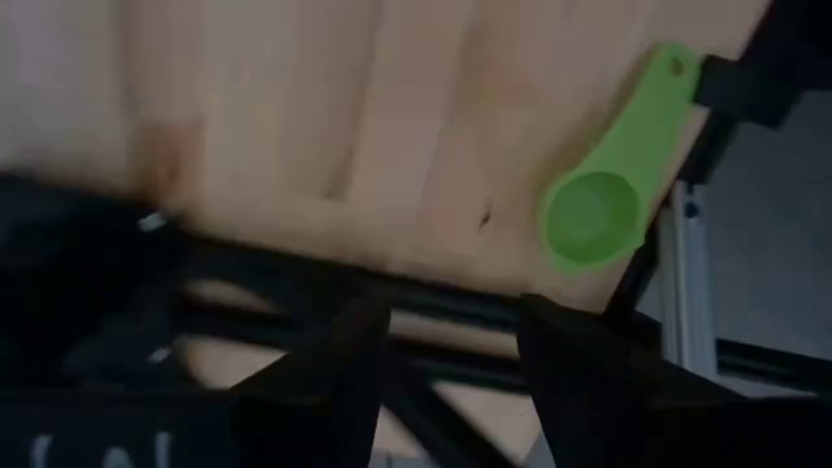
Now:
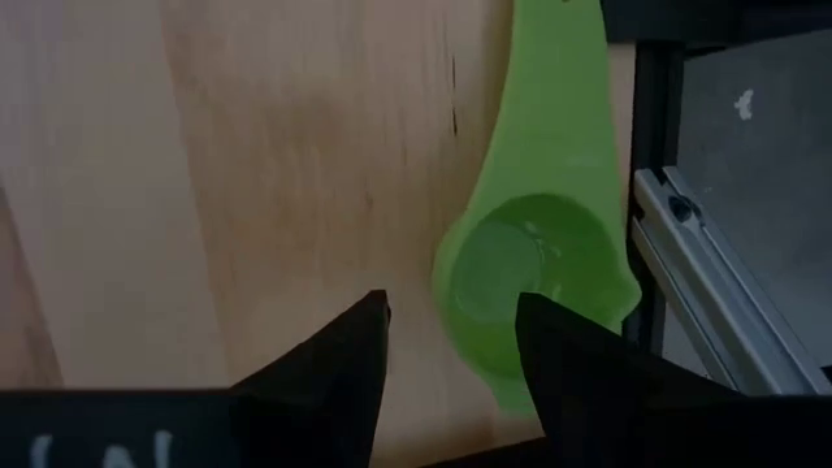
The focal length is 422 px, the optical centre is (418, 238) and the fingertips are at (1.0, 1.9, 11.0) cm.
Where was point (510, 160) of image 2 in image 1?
[606, 154]
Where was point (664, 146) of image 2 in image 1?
[702, 172]
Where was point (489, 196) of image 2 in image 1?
[589, 166]
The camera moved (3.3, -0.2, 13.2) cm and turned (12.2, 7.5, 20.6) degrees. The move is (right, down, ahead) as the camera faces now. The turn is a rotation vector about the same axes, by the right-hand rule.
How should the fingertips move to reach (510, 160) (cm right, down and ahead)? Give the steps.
Same point in image 1: (606, 154)
Lens distortion: small
Corrected for the turn = (606, 154) rotated by (-12.2, -7.5, -20.6) degrees = (517, 198)
Disparity in y = 198 - 160 = 38 px
Pixels from centre = 198 - 238 = -40 px
Depth = (focal length · move down - pixels from centre · move ahead) / disparity = (422 · (-0.2) - (-40) · 13.2) / 38 = (-84.4 - (-528)) / 38 = 443.6 / 38 = 11.7 cm
Right of the camera = (x - centre x) · depth / focal length = (510 - 418) · 11.7 / 422 = 2.6 cm
Down from the camera = (y - centre y) · depth / focal length = (160 - 238) · 11.7 / 422 = -2.2 cm
From the fingertips = (right, down, depth) - fingertips = (2.6, -2.2, 11.7) - (1.0, 1.9, 11.0) = (1.6, -4.1, 0.7) cm
Between the fingers? no
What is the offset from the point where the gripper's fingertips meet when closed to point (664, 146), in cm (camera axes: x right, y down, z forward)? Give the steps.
Same point in image 1: (702, 172)
Lens distortion: small
Corrected for the turn = (702, 172) rotated by (-12.2, -7.5, -20.6) degrees = (600, 185)
Disparity in x = 600 - 664 = -64 px
Pixels from centre = 600 - 418 = 182 px
Depth = (focal length · move right - pixels from centre · move ahead) / disparity = (422 · 3.3 - 182 · 13.2) / (-64) = (1392.6 - 2402.4) / (-64) = -1009.8 / (-64) = 15.8 cm
Right of the camera = (x - centre x) · depth / focal length = (664 - 418) · 15.8 / 422 = 9.2 cm
Down from the camera = (y - centre y) · depth / focal length = (146 - 238) · 15.8 / 422 = -3.4 cm
From the fingertips = (right, down, depth) - fingertips = (9.2, -3.4, 15.8) - (1.0, 1.9, 11.0) = (8.2, -5.3, 4.8) cm
Between the fingers? no
